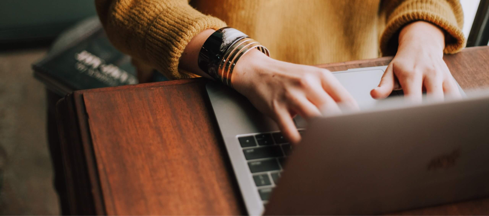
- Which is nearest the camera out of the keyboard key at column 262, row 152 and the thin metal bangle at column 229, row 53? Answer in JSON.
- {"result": "keyboard key"}
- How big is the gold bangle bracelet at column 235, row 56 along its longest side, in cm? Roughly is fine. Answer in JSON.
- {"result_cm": 6}
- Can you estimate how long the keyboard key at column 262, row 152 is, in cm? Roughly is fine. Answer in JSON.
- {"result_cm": 4}
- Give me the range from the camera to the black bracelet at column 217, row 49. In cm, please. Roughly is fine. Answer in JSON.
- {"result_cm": 54}
